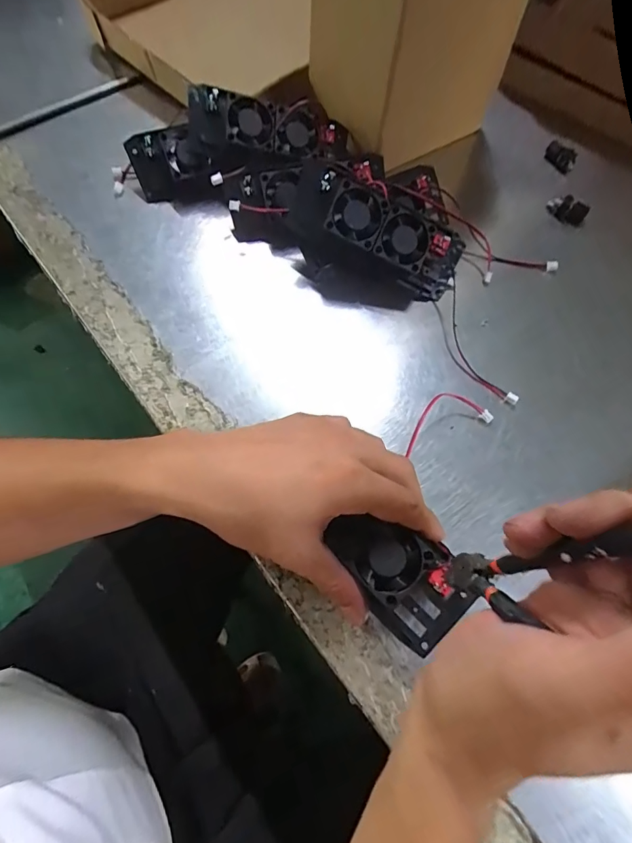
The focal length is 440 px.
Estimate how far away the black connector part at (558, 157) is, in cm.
43.1
